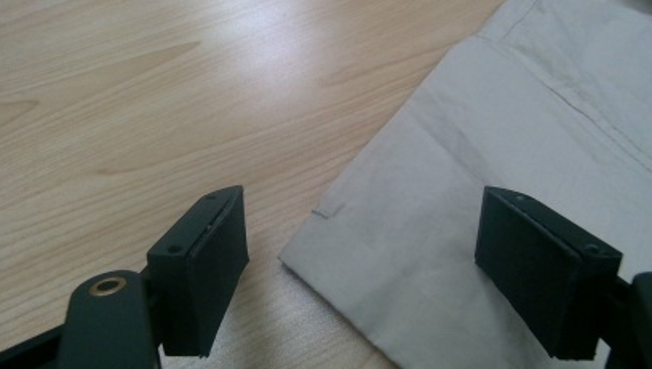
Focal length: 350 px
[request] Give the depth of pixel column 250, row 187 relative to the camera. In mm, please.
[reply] Close to 122mm.
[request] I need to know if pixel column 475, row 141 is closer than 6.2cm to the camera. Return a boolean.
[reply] False
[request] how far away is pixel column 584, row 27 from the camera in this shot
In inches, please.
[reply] That's 6in.
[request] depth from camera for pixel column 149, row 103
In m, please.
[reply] Roughly 0.14m.
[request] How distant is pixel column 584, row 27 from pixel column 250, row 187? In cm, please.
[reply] That's roughly 16cm.
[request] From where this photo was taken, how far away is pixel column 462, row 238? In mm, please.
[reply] That's 110mm.
